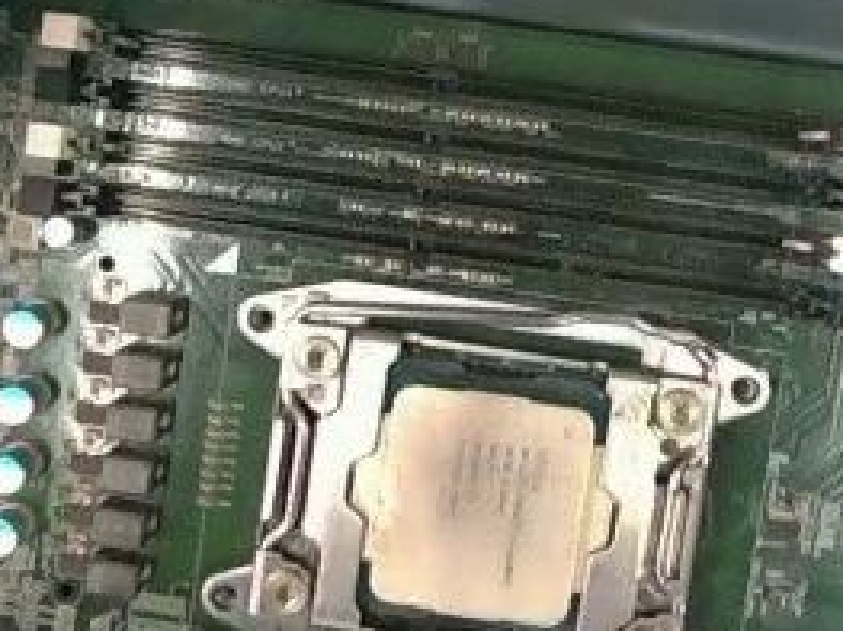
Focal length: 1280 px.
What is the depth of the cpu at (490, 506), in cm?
24.8
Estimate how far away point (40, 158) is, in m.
0.24
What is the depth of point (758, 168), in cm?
24.3
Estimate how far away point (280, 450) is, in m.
0.25
